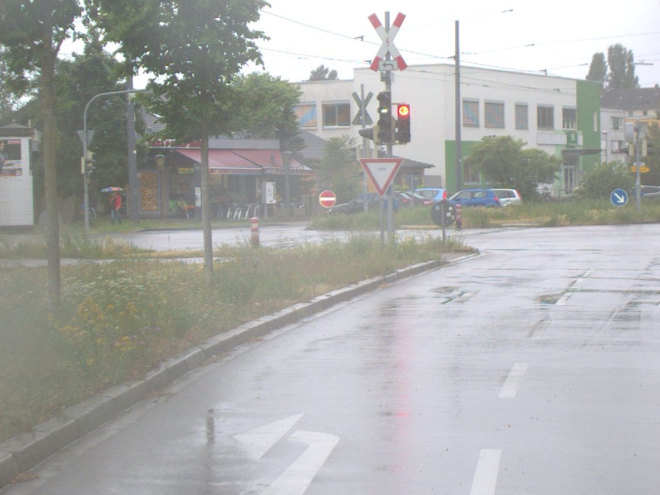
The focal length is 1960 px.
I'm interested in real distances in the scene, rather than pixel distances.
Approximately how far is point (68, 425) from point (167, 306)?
5.81 m

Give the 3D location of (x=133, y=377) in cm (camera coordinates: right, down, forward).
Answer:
(-140, 92, 1396)

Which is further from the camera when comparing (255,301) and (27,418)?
(255,301)

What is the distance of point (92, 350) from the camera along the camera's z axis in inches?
559

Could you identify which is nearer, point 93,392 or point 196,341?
point 93,392

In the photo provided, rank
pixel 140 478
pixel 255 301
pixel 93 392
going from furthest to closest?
pixel 255 301 > pixel 93 392 > pixel 140 478

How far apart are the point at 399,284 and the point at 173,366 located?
16.1 meters

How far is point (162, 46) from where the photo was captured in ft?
78.4

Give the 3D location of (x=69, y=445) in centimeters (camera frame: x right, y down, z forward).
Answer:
(-149, 112, 1120)

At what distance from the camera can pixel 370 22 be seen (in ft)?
137

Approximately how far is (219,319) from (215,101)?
212 inches

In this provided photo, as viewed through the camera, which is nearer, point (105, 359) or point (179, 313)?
point (105, 359)

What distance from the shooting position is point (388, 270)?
32586 mm

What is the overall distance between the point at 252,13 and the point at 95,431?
1221 centimetres

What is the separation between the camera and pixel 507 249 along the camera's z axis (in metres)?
43.8

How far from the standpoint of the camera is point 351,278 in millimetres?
29031

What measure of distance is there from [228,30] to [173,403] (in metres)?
10.2

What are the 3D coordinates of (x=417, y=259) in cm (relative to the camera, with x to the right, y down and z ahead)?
(164, 22, 3673)

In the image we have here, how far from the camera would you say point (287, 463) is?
36.2ft

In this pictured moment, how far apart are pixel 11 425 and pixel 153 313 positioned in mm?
7324

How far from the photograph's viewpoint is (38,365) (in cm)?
1341

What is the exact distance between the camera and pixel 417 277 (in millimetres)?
37053

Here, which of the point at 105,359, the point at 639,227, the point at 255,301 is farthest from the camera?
the point at 639,227
